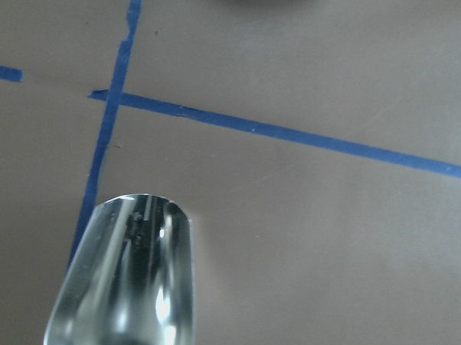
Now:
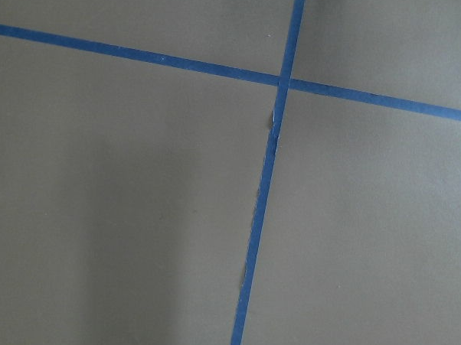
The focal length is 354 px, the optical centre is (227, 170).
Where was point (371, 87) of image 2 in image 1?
out of view
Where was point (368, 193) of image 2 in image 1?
out of view
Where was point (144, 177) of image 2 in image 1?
[425, 302]
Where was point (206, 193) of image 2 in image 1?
out of view
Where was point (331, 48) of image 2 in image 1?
out of view
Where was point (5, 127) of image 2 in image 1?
[272, 245]
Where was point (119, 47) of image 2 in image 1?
[400, 154]
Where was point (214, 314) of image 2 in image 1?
out of view
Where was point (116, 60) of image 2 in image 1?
[397, 168]
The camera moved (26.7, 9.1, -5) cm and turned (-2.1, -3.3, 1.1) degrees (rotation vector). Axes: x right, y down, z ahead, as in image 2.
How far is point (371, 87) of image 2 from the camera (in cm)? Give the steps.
In image 1: out of view, so can't triangulate
Depth: about 34.8 cm
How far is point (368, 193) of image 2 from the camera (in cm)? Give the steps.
In image 1: out of view, so can't triangulate
Depth: about 35.0 cm
